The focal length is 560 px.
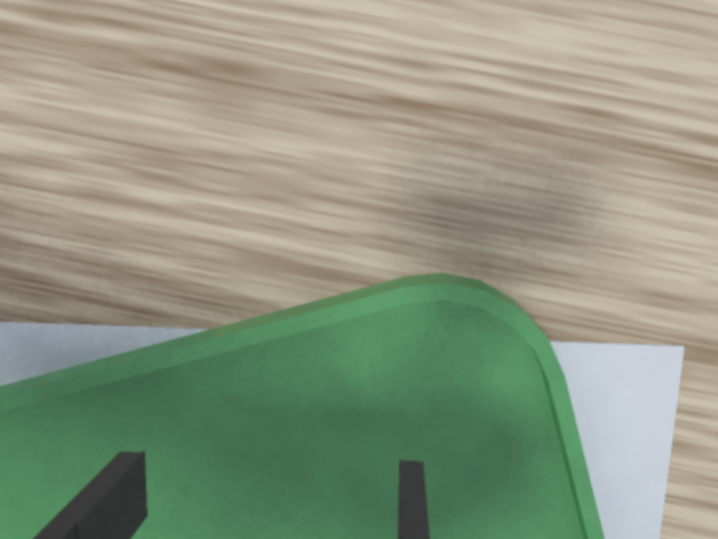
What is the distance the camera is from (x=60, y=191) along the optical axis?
22.6 cm

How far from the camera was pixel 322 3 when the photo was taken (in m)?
0.201

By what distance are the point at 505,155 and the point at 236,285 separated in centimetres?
11.7

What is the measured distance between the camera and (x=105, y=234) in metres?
0.228

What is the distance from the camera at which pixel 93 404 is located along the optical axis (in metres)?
0.239

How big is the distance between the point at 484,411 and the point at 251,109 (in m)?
0.149

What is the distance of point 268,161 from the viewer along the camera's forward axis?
215 millimetres

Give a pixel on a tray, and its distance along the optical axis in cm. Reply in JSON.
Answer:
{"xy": [290, 458], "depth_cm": 23.6}

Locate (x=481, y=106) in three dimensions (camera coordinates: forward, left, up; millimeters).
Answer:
(204, -46, 60)

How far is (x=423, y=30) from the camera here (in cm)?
20.0

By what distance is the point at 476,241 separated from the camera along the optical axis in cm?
21.5

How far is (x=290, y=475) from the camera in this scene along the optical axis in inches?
9.37

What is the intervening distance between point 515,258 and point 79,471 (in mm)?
203

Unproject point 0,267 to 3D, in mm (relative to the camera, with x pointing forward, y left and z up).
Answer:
(235, 145, 1)
